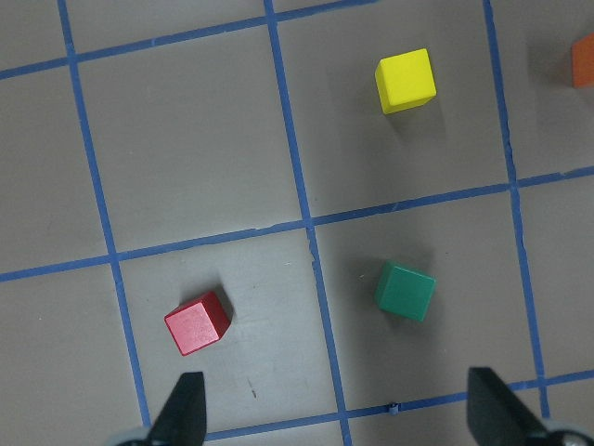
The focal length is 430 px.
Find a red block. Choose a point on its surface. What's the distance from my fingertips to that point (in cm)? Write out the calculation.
Where the fingertips would meet: pixel (332, 378), depth ≈ 16.0 cm
Red block: pixel (199, 322), depth ≈ 46.8 cm
Forward = object depth − fingertip depth = 46.8 − 16.0 = 30.8 cm
Right of the fingertips ≈ -12.3 cm
Down from the fingertips ≈ 5.1 cm
Distance = √(forward² + right² + down²) = √(30.8² + (-12.3)² + 5.1²) = 33.6 cm
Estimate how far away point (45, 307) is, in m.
0.53
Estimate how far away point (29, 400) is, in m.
0.54
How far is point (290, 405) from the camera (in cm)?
52.7
